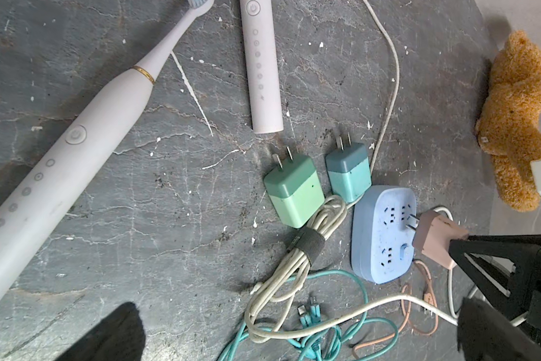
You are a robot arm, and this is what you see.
A point one quarter of the way from the green adapter near (292,183) toward the power strip lies on which side of the green adapter near (292,183), left or right?
a. right b. left
Answer:
a. right
Relative to the power strip, is the camera's pointing error a leftward one?
a. yes b. no
Answer:
a. yes
Calling sorted(objects, key=lambda o: o.y) on pixel coordinates with y pointing down, which is first, the power strip or the teal adapter near (347,161)?
a. the teal adapter b. the power strip
Answer:
a. the teal adapter
